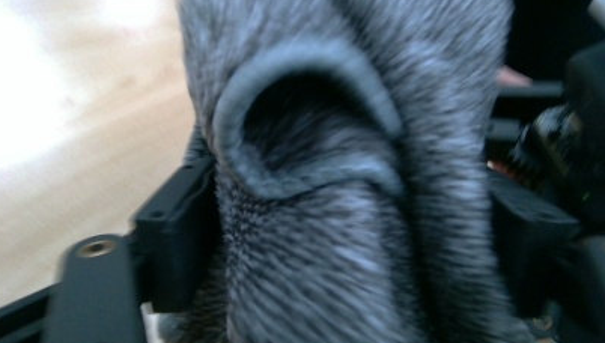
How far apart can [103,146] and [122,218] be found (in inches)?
2.25

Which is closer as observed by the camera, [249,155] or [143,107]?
[249,155]

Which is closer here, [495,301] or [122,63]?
[495,301]

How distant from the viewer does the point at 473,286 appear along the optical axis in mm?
69

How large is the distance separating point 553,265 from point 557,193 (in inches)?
2.98

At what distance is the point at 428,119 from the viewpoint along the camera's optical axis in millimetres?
78

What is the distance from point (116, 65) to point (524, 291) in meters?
0.295

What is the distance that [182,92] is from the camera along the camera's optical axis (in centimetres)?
26.3

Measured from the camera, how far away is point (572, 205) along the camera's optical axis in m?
0.119

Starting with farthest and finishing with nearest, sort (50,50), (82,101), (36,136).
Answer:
(50,50) → (82,101) → (36,136)

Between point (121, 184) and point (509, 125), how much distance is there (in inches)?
8.11

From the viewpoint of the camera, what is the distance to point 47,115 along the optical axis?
0.208m

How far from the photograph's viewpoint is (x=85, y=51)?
258 mm

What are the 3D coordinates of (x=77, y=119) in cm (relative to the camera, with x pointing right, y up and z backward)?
(-14.9, 3.4, -21.3)

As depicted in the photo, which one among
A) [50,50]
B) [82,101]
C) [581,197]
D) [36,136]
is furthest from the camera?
[50,50]

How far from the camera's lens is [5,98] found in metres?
0.205

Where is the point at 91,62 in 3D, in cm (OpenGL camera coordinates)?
(-16.6, 8.6, -25.3)

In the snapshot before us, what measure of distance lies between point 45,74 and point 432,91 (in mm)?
269

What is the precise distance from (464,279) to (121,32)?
13.11 inches

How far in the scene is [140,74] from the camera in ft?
0.859

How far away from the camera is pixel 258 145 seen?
69 mm

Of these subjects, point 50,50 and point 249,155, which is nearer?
point 249,155

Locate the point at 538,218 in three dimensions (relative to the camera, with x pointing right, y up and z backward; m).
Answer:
(0.048, -0.010, -0.066)
